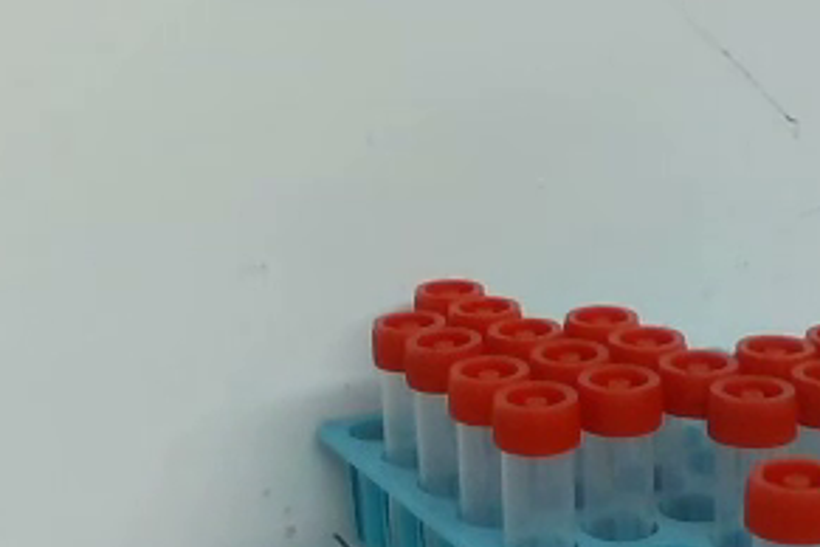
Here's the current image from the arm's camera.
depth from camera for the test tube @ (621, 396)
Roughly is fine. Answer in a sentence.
From the lens, the test tube @ (621, 396) is about 57cm away.
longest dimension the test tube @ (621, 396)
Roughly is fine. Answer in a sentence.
The true length of the test tube @ (621, 396), not its pixel size, is 6cm.
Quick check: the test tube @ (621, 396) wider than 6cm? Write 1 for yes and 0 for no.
0
